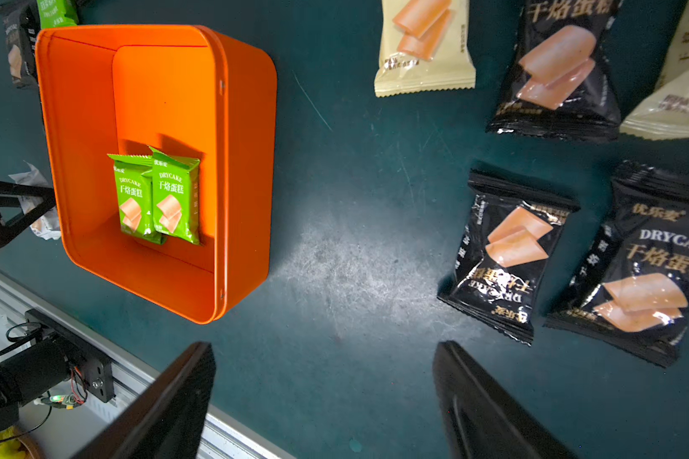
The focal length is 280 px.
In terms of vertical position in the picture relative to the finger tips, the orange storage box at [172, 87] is further up.
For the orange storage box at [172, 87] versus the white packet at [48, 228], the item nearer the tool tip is the orange storage box.
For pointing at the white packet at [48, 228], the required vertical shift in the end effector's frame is down.
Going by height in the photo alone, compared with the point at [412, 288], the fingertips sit lower.
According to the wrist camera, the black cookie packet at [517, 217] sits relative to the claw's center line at 1.2cm up.
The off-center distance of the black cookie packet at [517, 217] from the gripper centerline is 10.5cm right.
